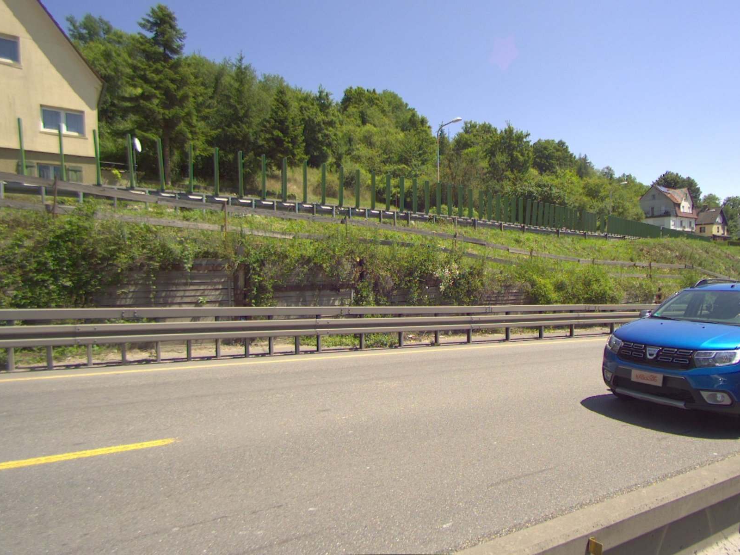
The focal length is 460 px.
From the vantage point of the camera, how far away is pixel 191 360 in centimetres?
811

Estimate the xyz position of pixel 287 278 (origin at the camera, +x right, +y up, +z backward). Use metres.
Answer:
(-1.91, -0.02, -10.82)

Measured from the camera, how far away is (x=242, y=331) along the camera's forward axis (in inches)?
341

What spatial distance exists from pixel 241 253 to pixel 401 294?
4.33 metres

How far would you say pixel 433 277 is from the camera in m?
12.8

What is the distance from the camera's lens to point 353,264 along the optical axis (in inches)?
456

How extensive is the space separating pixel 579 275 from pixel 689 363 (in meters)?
11.4

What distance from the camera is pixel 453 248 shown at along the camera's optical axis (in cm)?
1366

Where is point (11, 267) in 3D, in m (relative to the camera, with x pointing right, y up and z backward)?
(-6.24, 0.17, -8.40)

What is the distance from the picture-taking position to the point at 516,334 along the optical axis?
12.5 m

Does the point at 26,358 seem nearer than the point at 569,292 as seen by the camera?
Yes

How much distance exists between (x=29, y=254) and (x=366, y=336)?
678 cm

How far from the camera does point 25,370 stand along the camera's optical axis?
7.16 metres

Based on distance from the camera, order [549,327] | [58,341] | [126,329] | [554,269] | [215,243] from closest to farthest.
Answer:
[58,341]
[126,329]
[215,243]
[549,327]
[554,269]

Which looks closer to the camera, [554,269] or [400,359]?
[400,359]

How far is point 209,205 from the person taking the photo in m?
10.4

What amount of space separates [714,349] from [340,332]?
7.98m

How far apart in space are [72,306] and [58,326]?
1.21ft

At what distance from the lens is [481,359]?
844 centimetres

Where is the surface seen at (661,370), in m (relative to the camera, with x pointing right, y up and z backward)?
(3.66, -1.12, -5.48)

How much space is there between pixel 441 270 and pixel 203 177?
1143 inches

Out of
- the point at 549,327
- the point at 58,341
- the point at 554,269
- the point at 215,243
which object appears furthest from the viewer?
the point at 554,269

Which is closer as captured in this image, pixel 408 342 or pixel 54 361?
pixel 54 361
